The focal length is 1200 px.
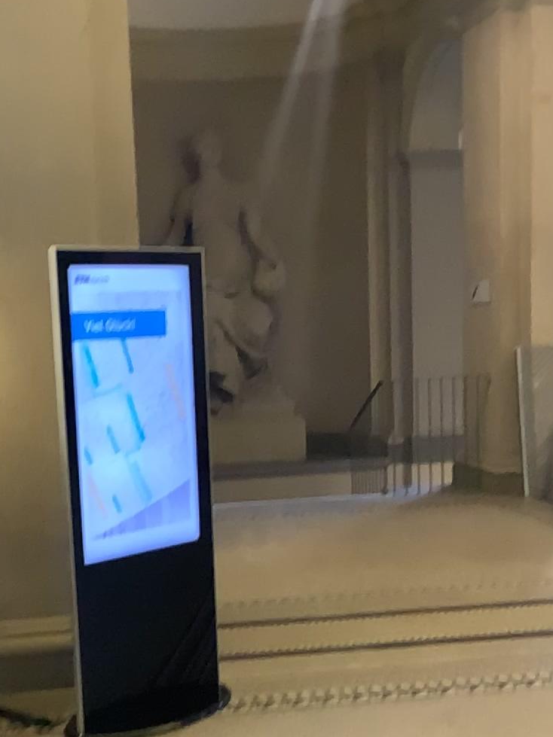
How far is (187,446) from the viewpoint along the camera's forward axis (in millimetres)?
4874

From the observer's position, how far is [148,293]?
4.69 meters

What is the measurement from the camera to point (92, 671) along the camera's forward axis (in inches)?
170

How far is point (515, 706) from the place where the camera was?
4.58 metres

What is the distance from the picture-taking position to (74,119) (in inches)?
199
